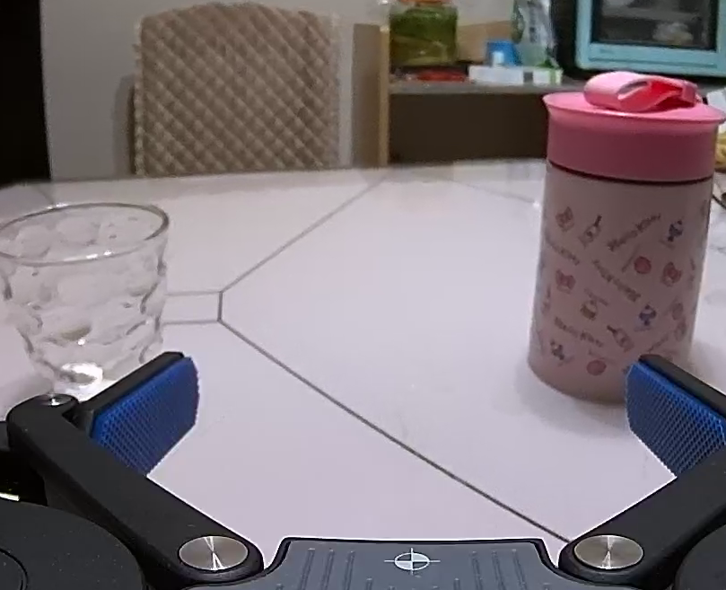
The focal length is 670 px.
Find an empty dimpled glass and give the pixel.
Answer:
(82, 295)

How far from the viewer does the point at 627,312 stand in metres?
0.291

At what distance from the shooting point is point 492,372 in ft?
1.137

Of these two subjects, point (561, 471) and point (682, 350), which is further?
point (682, 350)

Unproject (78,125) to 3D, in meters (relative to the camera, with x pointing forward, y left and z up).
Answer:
(1.415, 0.658, 0.367)

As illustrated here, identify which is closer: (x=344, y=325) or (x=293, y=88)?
(x=344, y=325)

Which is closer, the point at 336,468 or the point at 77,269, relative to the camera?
the point at 77,269

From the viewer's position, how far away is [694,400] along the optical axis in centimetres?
11.1

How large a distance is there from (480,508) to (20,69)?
3007 millimetres

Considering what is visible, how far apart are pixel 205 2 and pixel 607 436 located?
1343mm

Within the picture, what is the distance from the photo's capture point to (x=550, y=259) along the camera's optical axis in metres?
0.314

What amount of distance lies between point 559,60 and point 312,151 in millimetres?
551

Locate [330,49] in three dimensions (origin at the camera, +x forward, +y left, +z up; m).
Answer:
(1.311, 0.070, 0.496)

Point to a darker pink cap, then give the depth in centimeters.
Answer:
(631, 134), 26.3 centimeters

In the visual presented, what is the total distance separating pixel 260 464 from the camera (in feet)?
0.912

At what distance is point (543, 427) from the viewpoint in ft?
0.973

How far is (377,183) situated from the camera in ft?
2.304

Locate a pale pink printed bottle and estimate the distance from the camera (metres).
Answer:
(616, 286), 0.289 metres

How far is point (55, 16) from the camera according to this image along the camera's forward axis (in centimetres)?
131.4

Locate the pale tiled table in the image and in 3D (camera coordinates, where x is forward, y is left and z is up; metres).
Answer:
(391,250), at (0.517, -0.022, 0.034)

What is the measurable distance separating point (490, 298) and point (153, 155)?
1040mm
